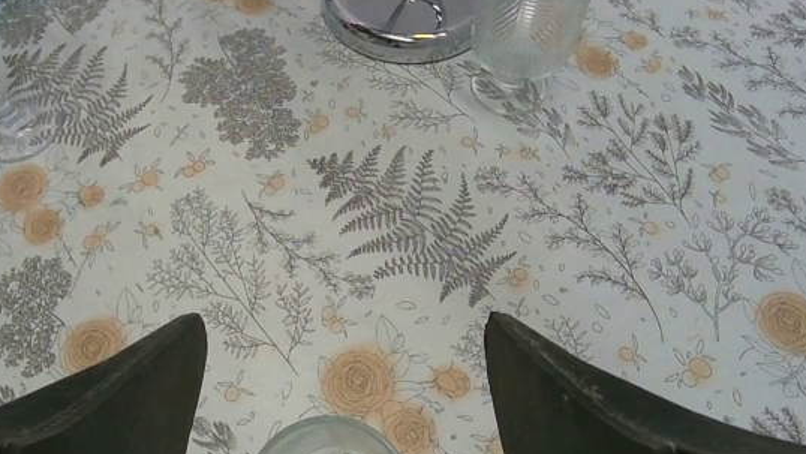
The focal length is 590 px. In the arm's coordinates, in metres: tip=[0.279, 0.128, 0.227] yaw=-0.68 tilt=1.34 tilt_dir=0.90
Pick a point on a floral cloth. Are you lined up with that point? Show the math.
Floral cloth: pixel (270, 182)
Going straight down, the gripper lands at: (370, 451)
Offset right in the image ≈ -0.068 m
Offset up in the image ≈ 0.183 m
Image right, in the arm's axes = (cos(yaw), sin(yaw)) = (cos(-0.68), sin(-0.68)) = (0.778, -0.629)
Image up, in the arm's axes = (-sin(yaw), cos(yaw)) = (0.629, 0.778)
Move = offset right · image right + offset up · image up = -0.068 · (0.778, -0.629) + 0.183 · (0.629, 0.778) = (0.062, 0.185) m
Target = tip + move = (0.279, 0.128) + (0.062, 0.185) = (0.341, 0.313) m
Distance to move = √(0.062² + 0.185²) = 0.195 m
Lined up (within 0.02 m)? 0.195 ≥ 0.02, so no
